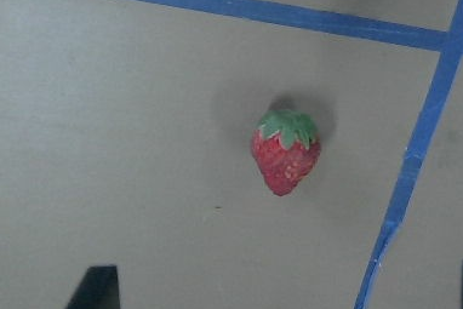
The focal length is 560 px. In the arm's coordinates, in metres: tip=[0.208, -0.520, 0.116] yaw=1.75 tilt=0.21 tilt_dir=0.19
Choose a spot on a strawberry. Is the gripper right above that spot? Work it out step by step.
Strawberry: pixel (284, 144)
Spot straight below the gripper: (272, 138)
Gap right in the picture ~ 0.006 m
Gap up in the picture ~ -0.002 m
Picture right, in the arm's axes = (cos(yaw), sin(yaw)) = (cos(1.75), sin(1.75)) = (-0.178, 0.984)
Picture up, in the arm's axes = (-sin(yaw), cos(yaw)) = (-0.984, -0.178)
Move = gap right * picture right + gap up * picture up = 0.006 * (-0.178, 0.984) + (-0.002) * (-0.984, -0.178) = (0.001, 0.006) m
Target = tip + move = (0.208, -0.520) + (0.001, 0.006) = (0.209, -0.514) m
Distance to move = sqrt(0.001**2 + 0.006**2) = 0.006 m
Lined up (within 0.02 m)? 0.006 < 0.02, so yes
